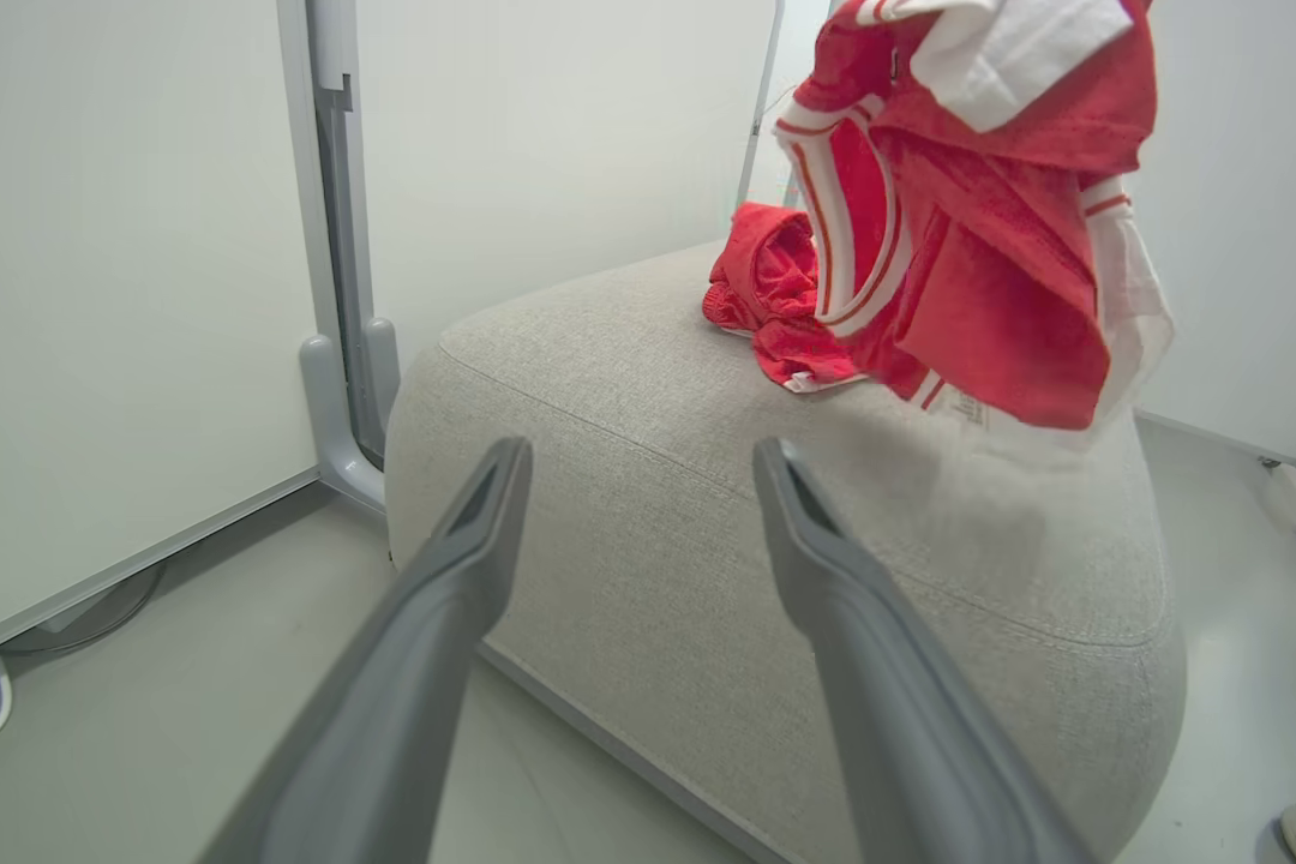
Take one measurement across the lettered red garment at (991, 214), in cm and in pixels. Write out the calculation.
True size: about 12.6 cm
Edges: (810, 214), (1128, 214)
Size in the image = 1128 - 810 = 318 px
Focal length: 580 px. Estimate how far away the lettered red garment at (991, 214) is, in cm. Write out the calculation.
Depth = focal length * true size / size in the image = 580 * 12.6 / 318 = 23.0 cm
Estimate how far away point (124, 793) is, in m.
0.437
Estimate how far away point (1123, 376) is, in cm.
23.7
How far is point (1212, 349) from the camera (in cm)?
125.8
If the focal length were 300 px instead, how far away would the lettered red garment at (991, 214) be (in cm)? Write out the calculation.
Depth = focal length * true size / size in the image = 300 * 12.6 / 318 = 11.9 cm
